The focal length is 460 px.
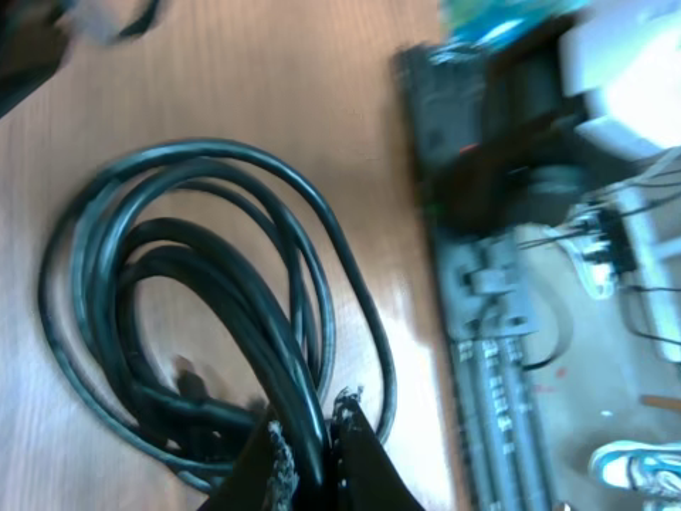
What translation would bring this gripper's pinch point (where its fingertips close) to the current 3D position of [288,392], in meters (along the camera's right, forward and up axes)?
(-0.005, -0.010, 0.009)

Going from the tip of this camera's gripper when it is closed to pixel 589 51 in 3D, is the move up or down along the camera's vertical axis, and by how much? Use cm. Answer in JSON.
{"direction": "up", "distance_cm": 12.2}

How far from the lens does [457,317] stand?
0.330 metres

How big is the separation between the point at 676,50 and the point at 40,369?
35.5 centimetres

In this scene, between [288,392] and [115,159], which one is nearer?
[288,392]

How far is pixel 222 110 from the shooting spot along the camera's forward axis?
351mm

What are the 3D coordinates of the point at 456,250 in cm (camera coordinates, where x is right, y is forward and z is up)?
(8.4, 34.0, 0.4)

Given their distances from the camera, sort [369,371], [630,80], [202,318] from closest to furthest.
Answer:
[630,80]
[202,318]
[369,371]

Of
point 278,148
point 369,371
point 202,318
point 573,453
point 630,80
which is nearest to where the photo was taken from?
point 630,80

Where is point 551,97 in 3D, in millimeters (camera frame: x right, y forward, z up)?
(96, 214, 73)

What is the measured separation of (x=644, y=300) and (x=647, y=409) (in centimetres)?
32.6

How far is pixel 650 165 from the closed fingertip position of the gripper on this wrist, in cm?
19.5

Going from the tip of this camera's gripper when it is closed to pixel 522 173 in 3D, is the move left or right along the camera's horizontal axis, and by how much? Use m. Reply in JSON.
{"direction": "right", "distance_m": 0.094}

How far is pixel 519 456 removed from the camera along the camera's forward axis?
1.050 ft

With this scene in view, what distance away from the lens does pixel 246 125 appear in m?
0.353

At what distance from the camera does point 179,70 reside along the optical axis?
351 mm

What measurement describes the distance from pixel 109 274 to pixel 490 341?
0.851ft

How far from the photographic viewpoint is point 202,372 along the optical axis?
0.973 ft

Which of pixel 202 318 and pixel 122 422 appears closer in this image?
pixel 122 422

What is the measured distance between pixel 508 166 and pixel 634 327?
1489 millimetres

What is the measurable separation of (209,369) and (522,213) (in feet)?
0.696

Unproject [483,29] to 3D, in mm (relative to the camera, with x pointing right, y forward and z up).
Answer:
(307, 1002, 489)

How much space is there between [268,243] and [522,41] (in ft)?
0.655

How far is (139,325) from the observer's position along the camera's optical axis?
0.963 feet

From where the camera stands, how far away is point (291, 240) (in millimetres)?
326

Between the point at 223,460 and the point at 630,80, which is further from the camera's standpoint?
the point at 223,460

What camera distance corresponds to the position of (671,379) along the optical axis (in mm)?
1428
